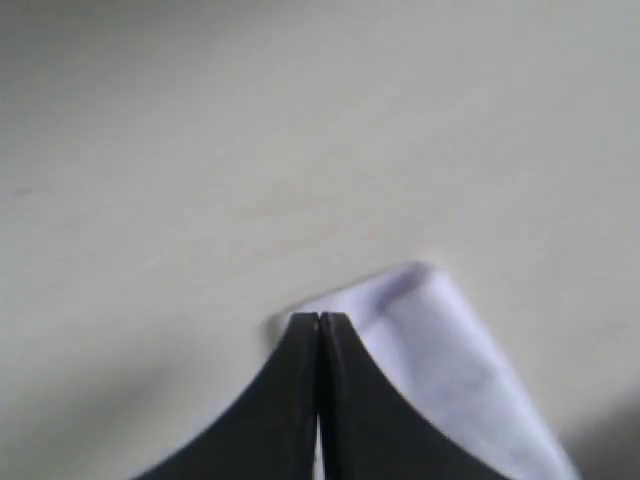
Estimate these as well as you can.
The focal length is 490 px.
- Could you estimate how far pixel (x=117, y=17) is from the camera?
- 13.7 cm
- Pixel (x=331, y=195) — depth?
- 14.8 cm
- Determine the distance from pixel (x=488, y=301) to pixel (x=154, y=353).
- 11.0 cm
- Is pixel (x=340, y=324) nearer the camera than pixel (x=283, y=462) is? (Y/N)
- N
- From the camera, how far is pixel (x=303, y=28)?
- 13.5 cm
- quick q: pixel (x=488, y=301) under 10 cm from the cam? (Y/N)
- N
